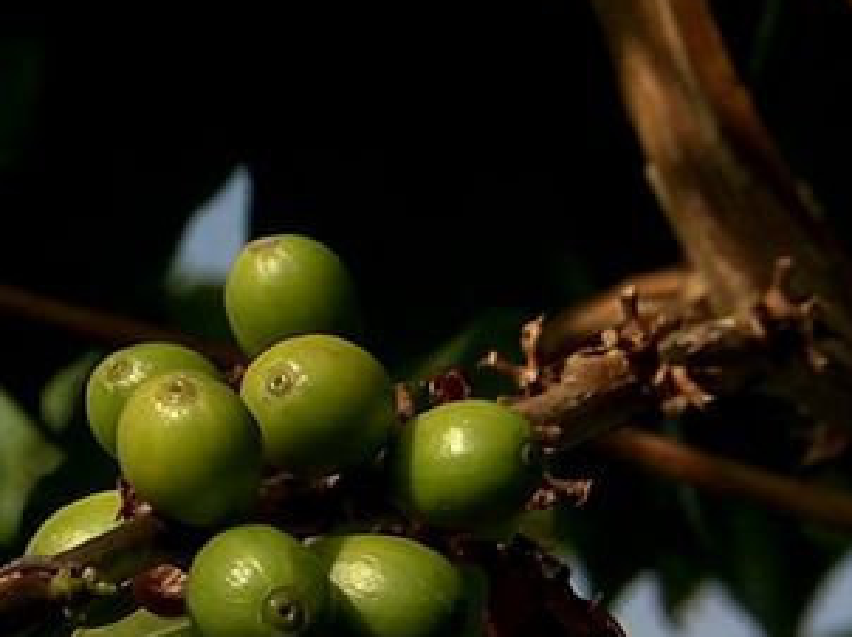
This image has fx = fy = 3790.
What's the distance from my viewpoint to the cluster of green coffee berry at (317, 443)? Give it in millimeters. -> About 339 mm
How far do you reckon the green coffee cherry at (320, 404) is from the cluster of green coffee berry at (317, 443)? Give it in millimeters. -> About 4 mm
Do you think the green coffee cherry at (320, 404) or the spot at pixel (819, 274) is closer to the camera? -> The green coffee cherry at (320, 404)
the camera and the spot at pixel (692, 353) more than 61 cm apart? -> No
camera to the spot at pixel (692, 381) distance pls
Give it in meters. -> About 0.368 m
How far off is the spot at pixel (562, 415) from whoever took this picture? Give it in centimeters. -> About 35.3 cm
